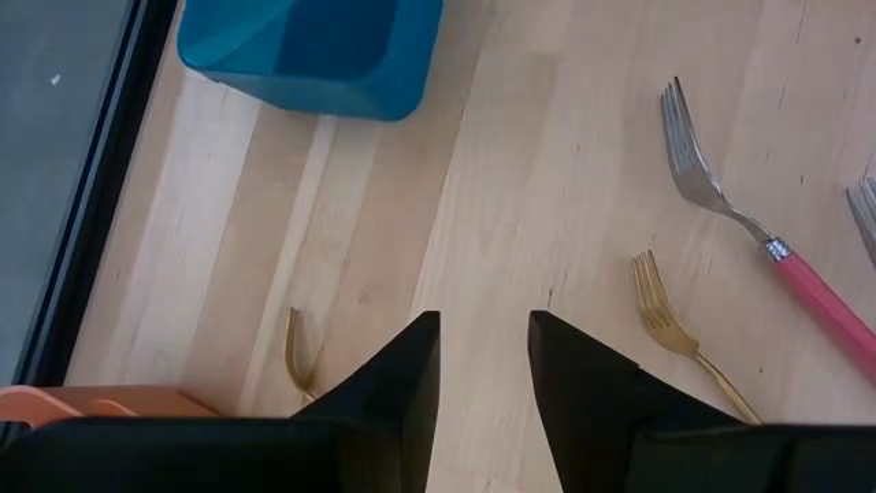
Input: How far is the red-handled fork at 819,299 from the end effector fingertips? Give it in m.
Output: 0.178 meters.
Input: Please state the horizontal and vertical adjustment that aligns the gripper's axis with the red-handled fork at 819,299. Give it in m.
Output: 0.156 meters to the right, then 0.031 meters down.
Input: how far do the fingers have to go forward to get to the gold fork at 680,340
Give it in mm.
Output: 88 millimeters.
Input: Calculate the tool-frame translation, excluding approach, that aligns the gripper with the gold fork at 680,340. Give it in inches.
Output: 4.1 inches to the right, then 2.2 inches down.
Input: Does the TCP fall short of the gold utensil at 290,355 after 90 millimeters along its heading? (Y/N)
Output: Y.
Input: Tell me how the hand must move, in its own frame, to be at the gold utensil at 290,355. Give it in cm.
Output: 10.3 centimeters to the left, then 9.6 centimeters down, then 13.5 centimeters forward.
